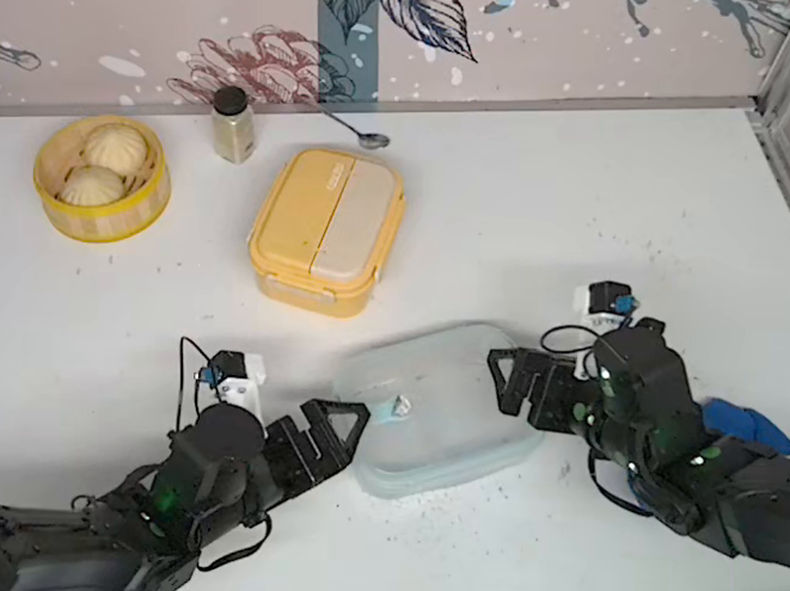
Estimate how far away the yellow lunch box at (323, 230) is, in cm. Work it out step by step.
Physical size ≈ 16.4 cm
Endpoints: (256, 208), (390, 252)
Size in the image = sqrt((390 - 256)^2 + (252 - 208)^2) = 141 px
Focal length ≈ 870 px
Distance = focal length * physical size / size in the image = 870 * 16.4 / 141 = 101.2 cm
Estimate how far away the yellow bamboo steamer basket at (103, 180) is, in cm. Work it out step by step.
Physical size ≈ 17.2 cm
Endpoints: (103, 115), (103, 244)
Size in the image = 244 - 115 = 129 px
Distance = focal length * physical size / size in the image = 870 * 17.2 / 129 = 116.0 cm
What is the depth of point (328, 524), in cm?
87.6
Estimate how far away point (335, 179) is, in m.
1.042
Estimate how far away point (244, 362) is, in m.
0.828
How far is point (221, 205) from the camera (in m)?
1.146
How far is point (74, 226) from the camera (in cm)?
107.8
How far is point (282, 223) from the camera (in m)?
1.007
